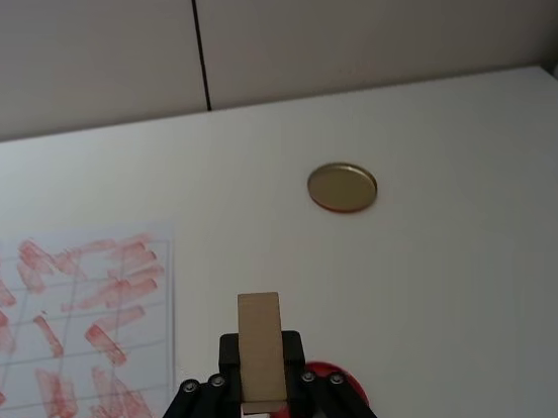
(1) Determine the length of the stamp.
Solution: Around 1.9 in
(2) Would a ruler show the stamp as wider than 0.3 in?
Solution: Yep
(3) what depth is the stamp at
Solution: Around 6.4 in
